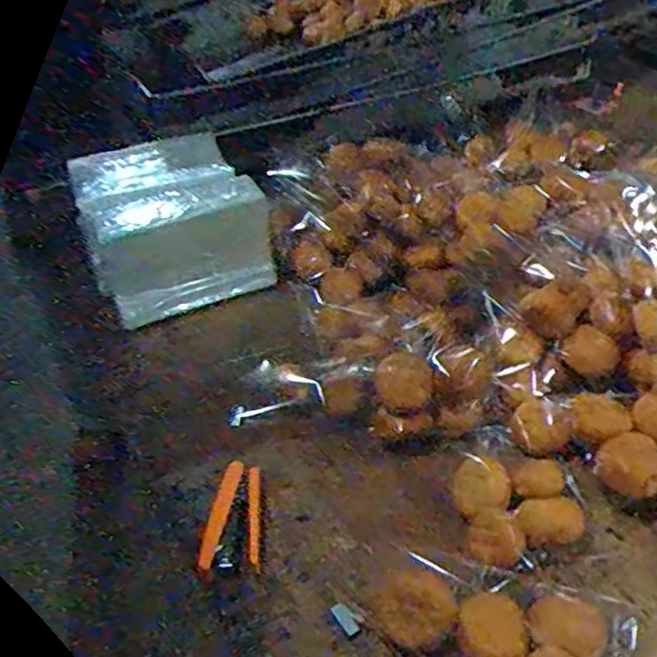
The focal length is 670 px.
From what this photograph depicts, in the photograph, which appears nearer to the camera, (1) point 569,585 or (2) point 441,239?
(1) point 569,585

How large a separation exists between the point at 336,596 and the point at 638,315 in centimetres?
37.0

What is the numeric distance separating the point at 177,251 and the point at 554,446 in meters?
0.46

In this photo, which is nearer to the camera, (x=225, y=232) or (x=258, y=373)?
(x=258, y=373)

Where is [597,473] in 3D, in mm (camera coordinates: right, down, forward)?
(210, 113, 522)

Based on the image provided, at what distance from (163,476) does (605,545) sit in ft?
1.16

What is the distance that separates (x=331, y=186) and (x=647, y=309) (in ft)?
1.30

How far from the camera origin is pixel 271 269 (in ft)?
2.64

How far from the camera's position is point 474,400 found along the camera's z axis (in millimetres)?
590

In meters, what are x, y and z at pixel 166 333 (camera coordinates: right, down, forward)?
(-0.187, 0.006, 0.771)

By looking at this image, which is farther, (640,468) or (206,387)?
(206,387)

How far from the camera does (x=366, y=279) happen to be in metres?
0.80

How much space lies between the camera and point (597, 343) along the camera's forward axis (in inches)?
24.72

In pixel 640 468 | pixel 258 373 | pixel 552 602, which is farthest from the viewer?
pixel 258 373

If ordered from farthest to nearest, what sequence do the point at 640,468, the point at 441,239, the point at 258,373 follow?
the point at 441,239
the point at 258,373
the point at 640,468

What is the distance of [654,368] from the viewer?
1.821 ft

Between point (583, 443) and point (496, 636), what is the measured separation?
182mm

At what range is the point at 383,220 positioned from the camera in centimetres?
77.6

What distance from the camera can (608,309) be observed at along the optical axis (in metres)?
0.62

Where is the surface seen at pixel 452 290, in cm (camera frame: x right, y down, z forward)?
(12.8, -4.0, 69.0)

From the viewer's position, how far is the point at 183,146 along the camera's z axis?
838 mm

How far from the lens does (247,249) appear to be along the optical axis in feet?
2.67

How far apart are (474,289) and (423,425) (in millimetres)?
166
